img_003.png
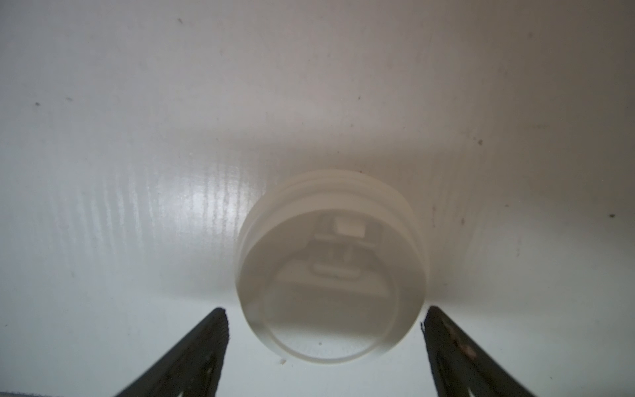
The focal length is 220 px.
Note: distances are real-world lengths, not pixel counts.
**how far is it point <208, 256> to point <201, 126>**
5.7 centimeters

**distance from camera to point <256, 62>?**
8.4 centimeters

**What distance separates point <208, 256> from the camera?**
10.8 centimeters

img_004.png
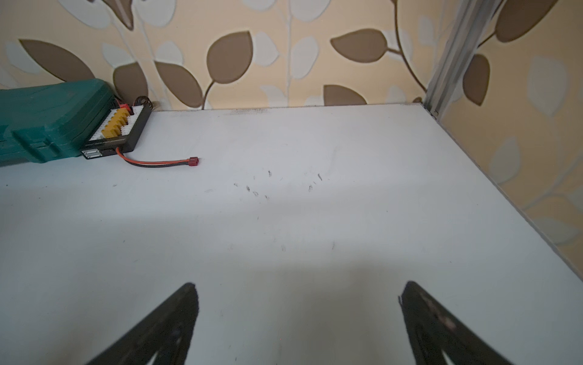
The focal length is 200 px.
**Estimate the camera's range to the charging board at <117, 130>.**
34.5 centimeters

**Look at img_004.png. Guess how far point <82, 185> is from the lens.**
29.1 centimeters

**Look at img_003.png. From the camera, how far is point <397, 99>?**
8.9 centimeters

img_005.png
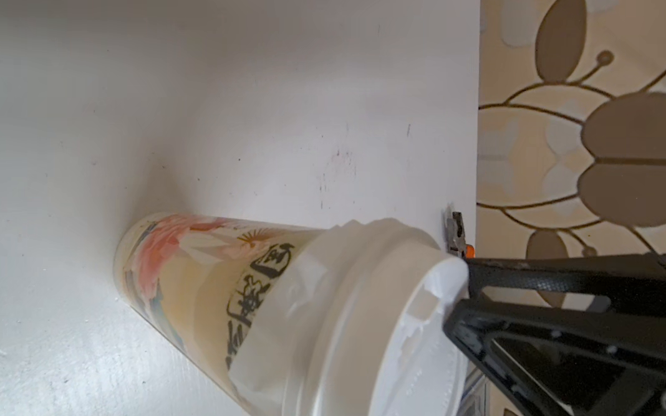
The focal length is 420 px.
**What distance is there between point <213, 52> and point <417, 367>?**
21.6 centimeters

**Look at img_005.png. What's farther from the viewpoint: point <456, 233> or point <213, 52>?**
point <456, 233>

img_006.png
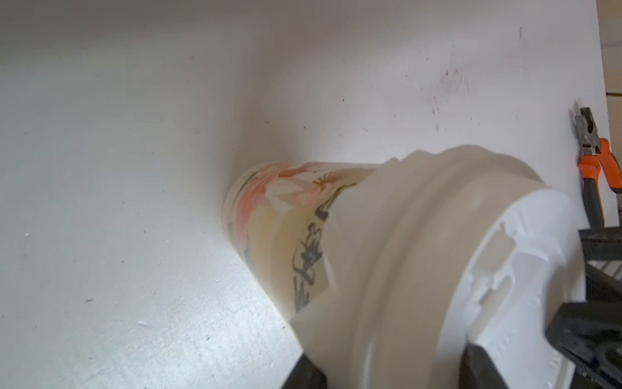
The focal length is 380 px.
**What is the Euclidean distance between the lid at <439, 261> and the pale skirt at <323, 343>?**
3.3 centimeters

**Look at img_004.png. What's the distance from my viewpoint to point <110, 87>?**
42.0 centimeters

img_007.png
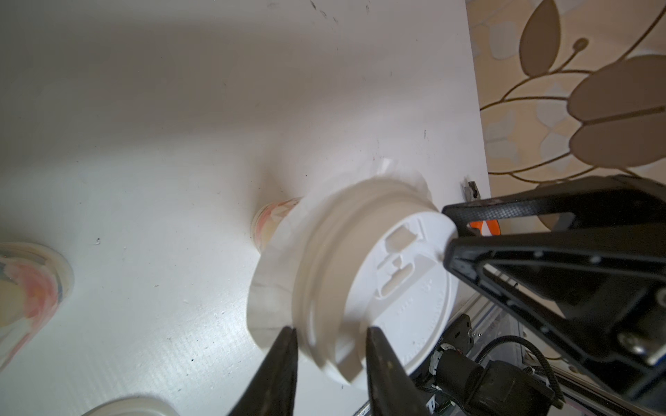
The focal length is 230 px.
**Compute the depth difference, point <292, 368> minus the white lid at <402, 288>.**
-2.2 centimeters

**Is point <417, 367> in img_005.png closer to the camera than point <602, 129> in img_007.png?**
yes

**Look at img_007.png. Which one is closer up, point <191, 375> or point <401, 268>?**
point <401, 268>

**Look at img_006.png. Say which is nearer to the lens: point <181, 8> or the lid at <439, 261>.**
the lid at <439, 261>

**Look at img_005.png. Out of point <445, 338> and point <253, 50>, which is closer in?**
point <445, 338>

